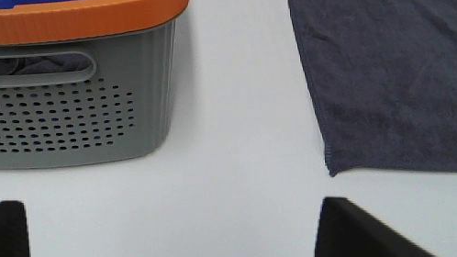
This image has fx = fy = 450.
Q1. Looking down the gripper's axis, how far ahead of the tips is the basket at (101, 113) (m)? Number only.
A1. 0.247

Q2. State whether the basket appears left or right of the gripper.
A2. left

